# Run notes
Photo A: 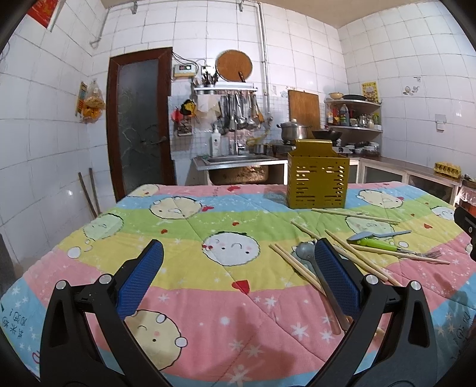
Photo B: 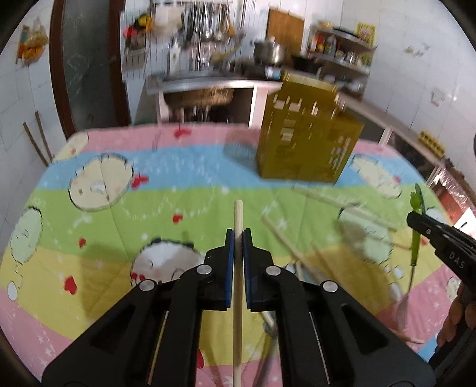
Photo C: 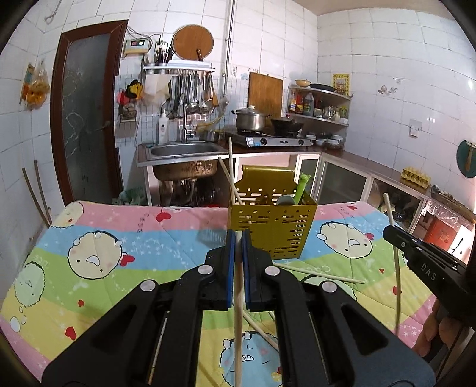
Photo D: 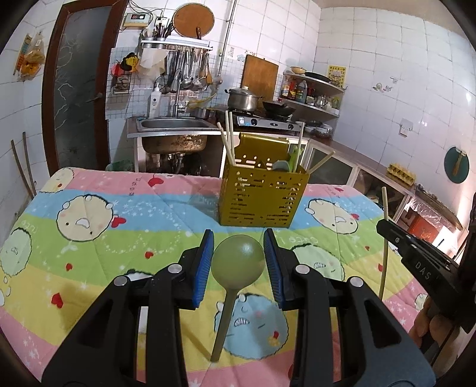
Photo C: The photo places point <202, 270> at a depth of 0.07 m.
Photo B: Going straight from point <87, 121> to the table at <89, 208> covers 1.45 m.
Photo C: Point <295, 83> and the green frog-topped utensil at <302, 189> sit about 1.99 m from each other.
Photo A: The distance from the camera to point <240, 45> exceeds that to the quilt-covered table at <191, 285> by 1.25 m.
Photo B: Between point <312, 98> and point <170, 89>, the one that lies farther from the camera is point <170, 89>.
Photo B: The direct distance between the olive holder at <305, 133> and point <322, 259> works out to 0.17 m.
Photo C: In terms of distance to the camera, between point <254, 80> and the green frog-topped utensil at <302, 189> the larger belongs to point <254, 80>.
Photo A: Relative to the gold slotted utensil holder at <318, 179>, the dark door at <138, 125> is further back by 1.02 m.
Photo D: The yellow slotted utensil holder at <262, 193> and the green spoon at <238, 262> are 0.23 m apart.
